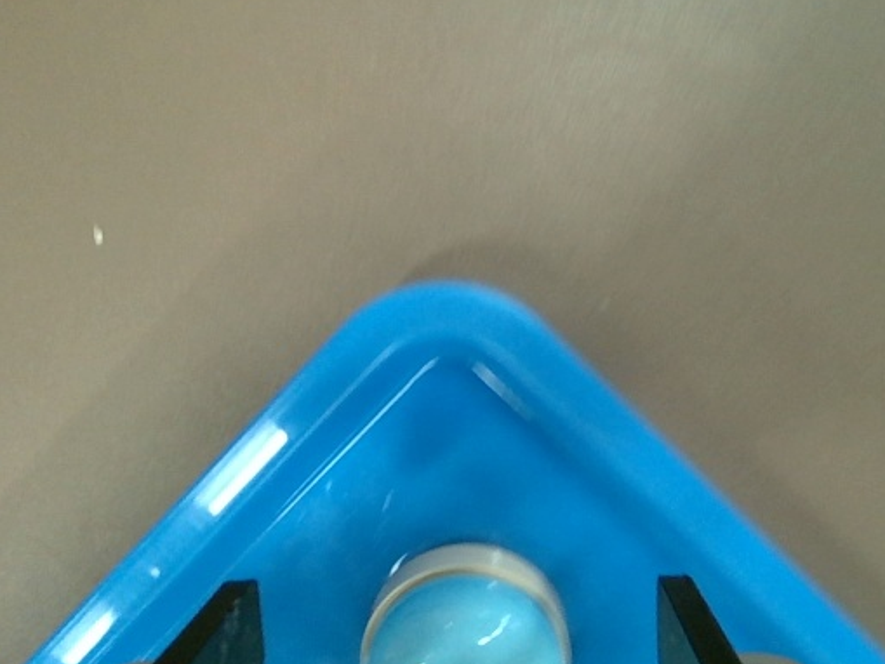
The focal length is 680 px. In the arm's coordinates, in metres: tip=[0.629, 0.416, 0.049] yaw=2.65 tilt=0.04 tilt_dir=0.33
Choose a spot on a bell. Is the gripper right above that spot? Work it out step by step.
Bell: at (463, 656)
Going straight down, the gripper lands at: (470, 516)
Offset right in the image ≈ -0.001 m
Offset up in the image ≈ -0.026 m
Image right, in the arm's axes = (cos(yaw), sin(yaw)) = (cos(2.65), sin(2.65)) = (-0.882, 0.472)
Image up, in the arm's axes = (-sin(yaw), cos(yaw)) = (-0.472, -0.882)
Move = offset right · image right + offset up · image up = -0.001 · (-0.882, 0.472) + (-0.026) · (-0.472, -0.882) = (0.013, 0.022) m
New position = tip + move = (0.629, 0.416) + (0.013, 0.022) = (0.642, 0.438) m
Distance to move = √(0.013² + 0.022²) = 0.026 m
Lined up (within 0.02 m)? 0.026 ≥ 0.02, so no
